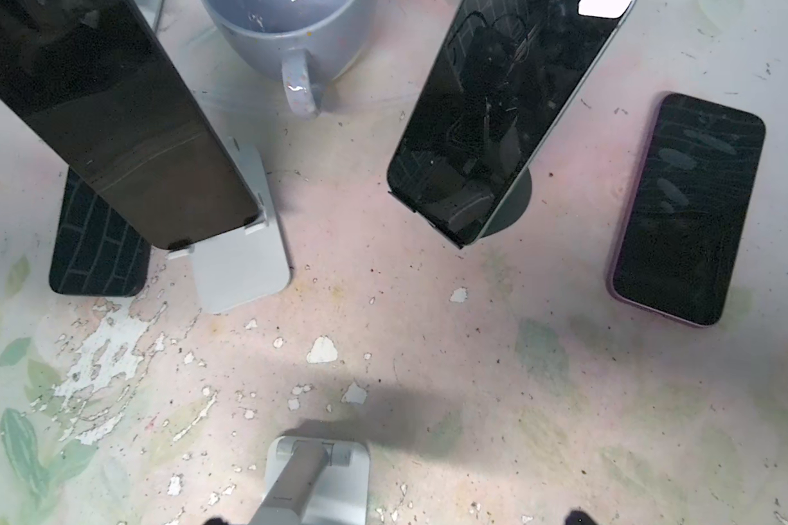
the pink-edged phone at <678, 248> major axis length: 146 mm
